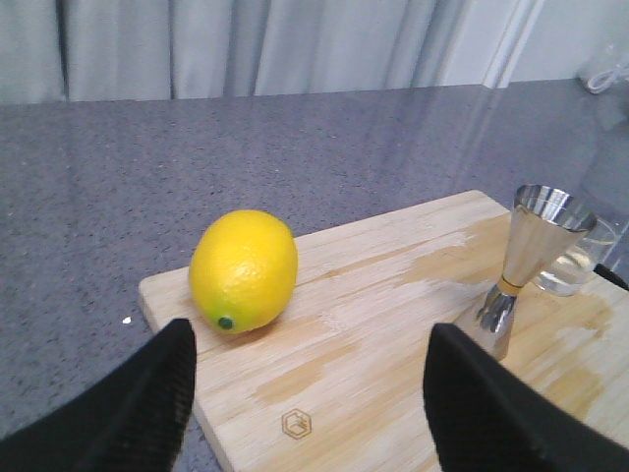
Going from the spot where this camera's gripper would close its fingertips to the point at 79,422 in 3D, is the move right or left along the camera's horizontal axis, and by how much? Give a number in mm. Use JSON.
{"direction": "left", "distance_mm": 34}

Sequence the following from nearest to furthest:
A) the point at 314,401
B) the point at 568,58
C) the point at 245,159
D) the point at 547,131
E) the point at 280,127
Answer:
the point at 314,401 → the point at 245,159 → the point at 280,127 → the point at 547,131 → the point at 568,58

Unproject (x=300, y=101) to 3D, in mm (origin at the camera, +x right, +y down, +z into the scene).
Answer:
(-22, -164, 696)

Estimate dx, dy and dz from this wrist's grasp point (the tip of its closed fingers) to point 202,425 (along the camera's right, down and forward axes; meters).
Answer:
(-0.060, 0.079, 0.146)

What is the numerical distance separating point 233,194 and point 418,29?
19.38 inches

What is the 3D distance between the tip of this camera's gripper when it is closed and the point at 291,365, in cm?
18.8

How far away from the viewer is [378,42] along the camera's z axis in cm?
75.7

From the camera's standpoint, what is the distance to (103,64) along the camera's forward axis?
547 mm

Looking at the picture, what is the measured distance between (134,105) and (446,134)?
0.43 meters

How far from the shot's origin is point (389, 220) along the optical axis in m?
0.45

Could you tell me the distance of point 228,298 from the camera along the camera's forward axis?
272mm

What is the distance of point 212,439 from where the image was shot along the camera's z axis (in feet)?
0.83

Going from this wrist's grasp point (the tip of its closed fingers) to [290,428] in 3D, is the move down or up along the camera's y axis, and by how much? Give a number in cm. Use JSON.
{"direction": "down", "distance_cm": 8.0}

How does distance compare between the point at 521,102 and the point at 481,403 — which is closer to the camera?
the point at 481,403

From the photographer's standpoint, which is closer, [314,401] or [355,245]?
[314,401]

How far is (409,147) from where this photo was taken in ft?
2.12

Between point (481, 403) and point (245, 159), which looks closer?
point (481, 403)

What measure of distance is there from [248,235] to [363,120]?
44.2 centimetres

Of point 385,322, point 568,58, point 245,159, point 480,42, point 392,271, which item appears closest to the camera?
point 385,322

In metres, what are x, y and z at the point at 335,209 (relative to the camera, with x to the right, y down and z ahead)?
(0.020, -0.006, 0.482)

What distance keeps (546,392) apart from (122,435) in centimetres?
31.8

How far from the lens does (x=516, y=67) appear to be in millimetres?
1002

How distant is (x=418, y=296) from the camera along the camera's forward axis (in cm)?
37.3

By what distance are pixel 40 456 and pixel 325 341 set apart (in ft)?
0.86

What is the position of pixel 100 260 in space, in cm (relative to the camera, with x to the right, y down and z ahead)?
(-15.7, 3.2, 35.8)

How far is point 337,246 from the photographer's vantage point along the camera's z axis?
1.321ft

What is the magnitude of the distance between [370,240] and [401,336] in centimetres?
10.7
